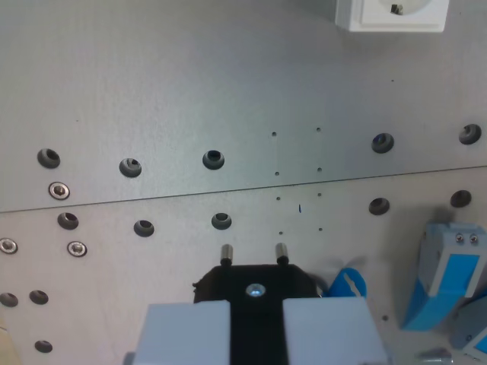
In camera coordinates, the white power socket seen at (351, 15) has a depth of 0.292m.
